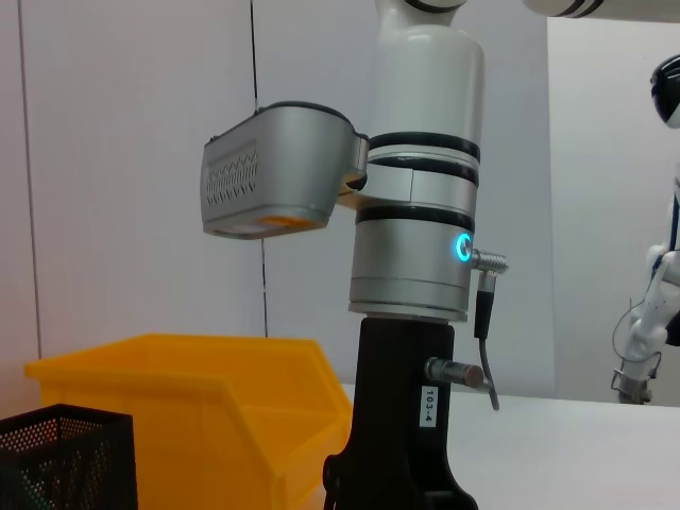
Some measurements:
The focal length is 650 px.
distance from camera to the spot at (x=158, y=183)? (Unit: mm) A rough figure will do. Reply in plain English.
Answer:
Seen from the camera, the spot at (x=158, y=183) lies at a depth of 741 millimetres.
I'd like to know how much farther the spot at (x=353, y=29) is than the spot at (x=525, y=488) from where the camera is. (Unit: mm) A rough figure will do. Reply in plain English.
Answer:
The extra depth of the spot at (x=353, y=29) over the spot at (x=525, y=488) is 377 millimetres.
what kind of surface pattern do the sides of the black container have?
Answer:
They're covered in a grid of small holes, like mesh.
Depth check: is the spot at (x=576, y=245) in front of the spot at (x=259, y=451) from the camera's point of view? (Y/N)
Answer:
N
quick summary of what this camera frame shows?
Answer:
A white and silver robot arm with a black gripper and a side-mounted sensor unit hangs over a white surface, with a yellow bin and a black mesh basket on the left and part of another robot arm on the right.
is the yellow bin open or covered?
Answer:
It's open at the top, with no lid on it.
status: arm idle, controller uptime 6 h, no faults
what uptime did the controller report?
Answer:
The controller reported an uptime of 6 h.
